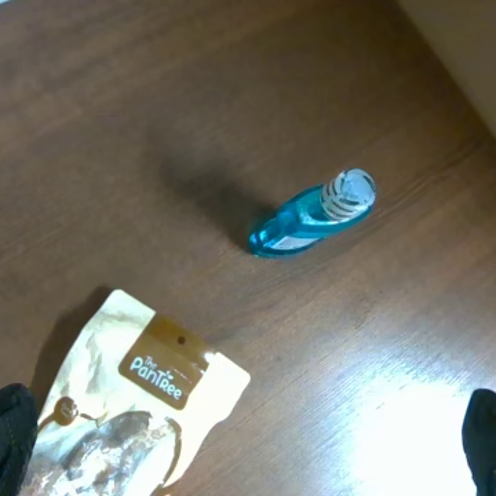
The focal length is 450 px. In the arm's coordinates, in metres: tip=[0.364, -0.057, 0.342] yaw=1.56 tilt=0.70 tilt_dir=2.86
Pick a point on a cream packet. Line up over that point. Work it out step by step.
Cream packet: at (146, 387)
Where the gripper would land: (170, 367)
Offset right in the picture ≈ -0.020 m
Offset up in the picture ≈ -0.017 m
Picture right, in the arm's axes = (cos(yaw), sin(yaw)) = (cos(1.56), sin(1.56)) = (0.011, 1.000)
Picture up, in the arm's axes = (-sin(yaw), cos(yaw)) = (-1.000, 0.011)
Move = offset right * picture right + offset up * picture up = -0.020 * (0.011, 1.000) + (-0.017) * (-1.000, 0.011) = (0.017, -0.020) m
New position = tip + move = (0.364, -0.057) + (0.017, -0.020) = (0.381, -0.077) m
Distance to move = sqrt(0.017^2 + (-0.020)^2) = 0.026 m
Already lined up (within 0.02 m)? 0.026 >= 0.02, so no
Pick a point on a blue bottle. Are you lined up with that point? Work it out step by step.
Blue bottle: at (327, 208)
Where the gripper would land: (170, 367)
Offset right in the picture ≈ 0.103 m
Offset up in the picture ≈ 0.118 m
Picture right, in the arm's axes = (cos(yaw), sin(yaw)) = (cos(1.56), sin(1.56)) = (0.011, 1.000)
Picture up, in the arm's axes = (-sin(yaw), cos(yaw)) = (-1.000, 0.011)
Move = offset right * picture right + offset up * picture up = 0.103 * (0.011, 1.000) + 0.118 * (-1.000, 0.011) = (-0.117, 0.104) m
New position = tip + move = (0.364, -0.057) + (-0.117, 0.104) = (0.247, 0.047) m
Distance to move = sqrt((-0.117)^2 + 0.104^2) = 0.157 m
Lined up (within 0.02 m)? 0.157 >= 0.02, so no
